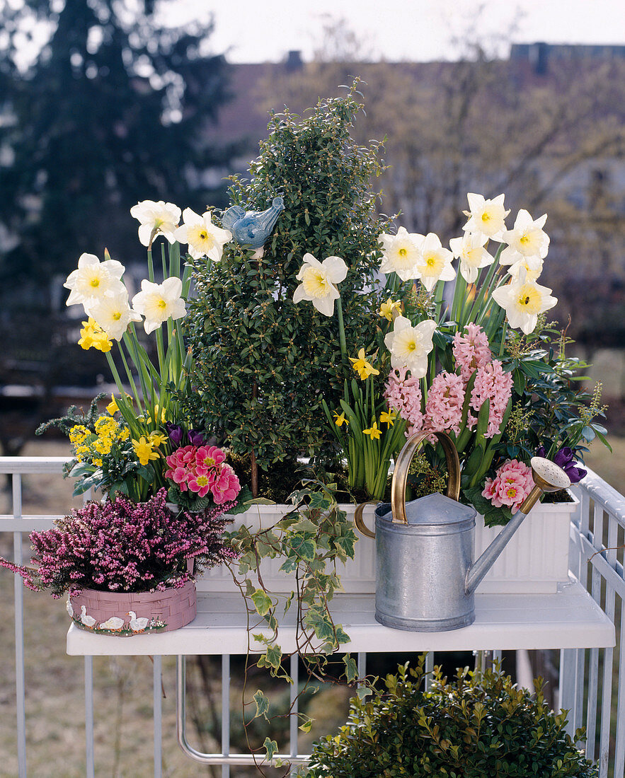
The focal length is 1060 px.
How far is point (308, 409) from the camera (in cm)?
164.9
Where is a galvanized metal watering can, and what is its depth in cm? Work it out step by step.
Pixel: (437, 546)
Edge pixels: (382, 622), (533, 457)
Span in the image = √((533 − 382)² + (622 − 457)²) = 224 px
Physical span ≈ 32.9 cm
Distance from the camera = focal length × physical span / span in the image = 1060 × 32.9 / 224 = 155.7 cm
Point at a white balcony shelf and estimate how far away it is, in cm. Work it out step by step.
Pixel: (370, 636)
Edge pixels: (67, 636), (608, 621)
Span in the image = √((608 − 67)² + (636 − 621)²) = 541 px
Physical span ≈ 81.6 cm
Distance from the camera = focal length × physical span / span in the image = 1060 × 81.6 / 541 = 159.9 cm
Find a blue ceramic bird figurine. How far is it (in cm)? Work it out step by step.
Pixel: (253, 224)
Edge pixels: (231, 231), (283, 209)
Span in the image = √((283 − 231)² + (231 − 209)²) = 56 px
Physical span ≈ 8.5 cm
Distance from the camera = focal length × physical span / span in the image = 1060 × 8.5 / 56 = 160.9 cm
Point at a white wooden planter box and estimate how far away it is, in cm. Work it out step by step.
Pixel: (505, 575)
Edge pixels: (197, 581), (568, 550)
Span in the image = √((568 − 197)² + (581 − 550)²) = 372 px
Physical span ≈ 60.0 cm
Distance from the camera = focal length × physical span / span in the image = 1060 × 60.0 / 372 = 171.0 cm
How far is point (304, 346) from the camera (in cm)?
164.2
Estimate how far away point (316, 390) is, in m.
1.69
